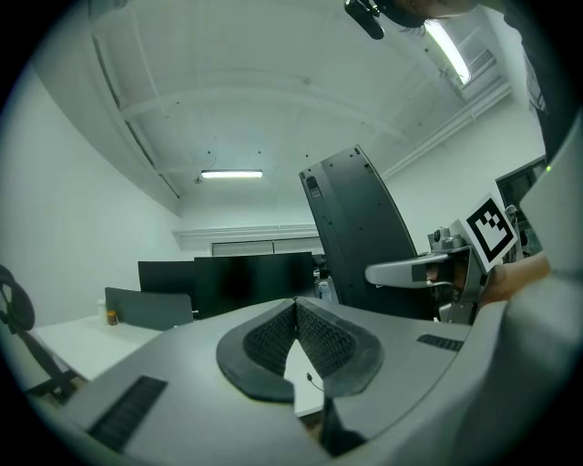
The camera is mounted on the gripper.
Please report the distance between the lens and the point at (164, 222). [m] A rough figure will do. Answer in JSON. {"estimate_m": 2.6}
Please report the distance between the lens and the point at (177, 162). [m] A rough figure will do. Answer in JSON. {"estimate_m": 2.5}
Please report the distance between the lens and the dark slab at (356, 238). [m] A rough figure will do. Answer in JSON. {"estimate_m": 0.2}
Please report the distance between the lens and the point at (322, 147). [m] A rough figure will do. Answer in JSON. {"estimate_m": 2.8}
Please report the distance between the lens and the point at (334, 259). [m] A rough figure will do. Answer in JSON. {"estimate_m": 0.2}
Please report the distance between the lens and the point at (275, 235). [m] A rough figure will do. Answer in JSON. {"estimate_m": 4.0}
